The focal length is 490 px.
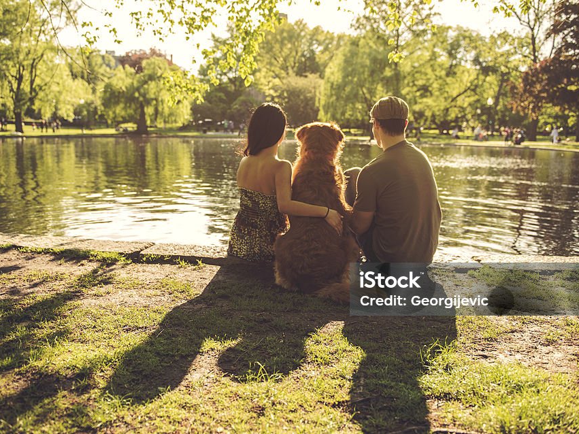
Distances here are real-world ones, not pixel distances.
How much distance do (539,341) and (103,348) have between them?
3.02 meters

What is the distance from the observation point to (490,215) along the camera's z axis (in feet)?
36.0

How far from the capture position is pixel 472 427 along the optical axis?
245 centimetres

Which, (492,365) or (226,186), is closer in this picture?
(492,365)

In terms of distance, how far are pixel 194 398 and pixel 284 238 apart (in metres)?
2.01

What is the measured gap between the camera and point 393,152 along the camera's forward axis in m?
4.23

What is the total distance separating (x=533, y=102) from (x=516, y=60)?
12888 millimetres

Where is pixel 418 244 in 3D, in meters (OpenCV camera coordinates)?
(1.12, 0.24, 4.30)

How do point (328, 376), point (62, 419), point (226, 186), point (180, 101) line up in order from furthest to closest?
point (226, 186), point (180, 101), point (328, 376), point (62, 419)

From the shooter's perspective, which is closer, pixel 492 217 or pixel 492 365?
pixel 492 365

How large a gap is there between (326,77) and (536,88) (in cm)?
1863

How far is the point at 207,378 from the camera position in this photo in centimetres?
290

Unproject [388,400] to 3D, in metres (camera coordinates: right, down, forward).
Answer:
(0.54, 1.00, 2.69)

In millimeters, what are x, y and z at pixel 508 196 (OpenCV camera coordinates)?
(5975, -549, 13505)

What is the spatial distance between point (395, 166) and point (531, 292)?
1.76 metres

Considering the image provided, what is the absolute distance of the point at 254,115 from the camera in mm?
4636

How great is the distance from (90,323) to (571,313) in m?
3.82

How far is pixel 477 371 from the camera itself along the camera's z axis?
3.02 metres

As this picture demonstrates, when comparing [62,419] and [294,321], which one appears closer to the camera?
[62,419]

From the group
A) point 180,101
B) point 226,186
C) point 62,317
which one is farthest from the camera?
point 226,186

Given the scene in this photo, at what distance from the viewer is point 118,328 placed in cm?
359

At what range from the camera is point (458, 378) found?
2.92 metres

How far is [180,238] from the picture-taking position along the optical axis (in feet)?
28.2
